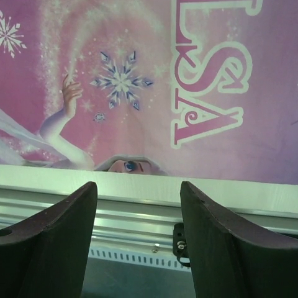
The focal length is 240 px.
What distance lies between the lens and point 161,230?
1.278 ft

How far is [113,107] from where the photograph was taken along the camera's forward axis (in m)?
0.285

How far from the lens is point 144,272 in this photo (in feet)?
1.491

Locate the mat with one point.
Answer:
[132,81]

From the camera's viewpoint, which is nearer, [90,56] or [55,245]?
[55,245]

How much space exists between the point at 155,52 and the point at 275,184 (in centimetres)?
21.8

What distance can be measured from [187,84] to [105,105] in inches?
3.85

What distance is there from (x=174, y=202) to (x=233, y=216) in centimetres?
26.8

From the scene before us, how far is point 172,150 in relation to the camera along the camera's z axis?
30.3 centimetres

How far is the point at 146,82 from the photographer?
0.863ft

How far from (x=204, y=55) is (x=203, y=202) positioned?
17.9 cm

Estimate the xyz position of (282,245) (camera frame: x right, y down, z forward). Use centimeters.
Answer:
(3.2, 2.3, 5.9)

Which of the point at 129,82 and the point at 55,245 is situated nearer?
the point at 55,245

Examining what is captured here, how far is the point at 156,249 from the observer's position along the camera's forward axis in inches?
16.24

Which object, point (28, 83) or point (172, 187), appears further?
point (172, 187)

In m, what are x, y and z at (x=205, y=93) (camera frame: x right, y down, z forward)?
(0.060, -0.059, 0.261)

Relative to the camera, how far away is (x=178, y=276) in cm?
44.5

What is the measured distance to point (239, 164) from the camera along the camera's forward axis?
29.7cm
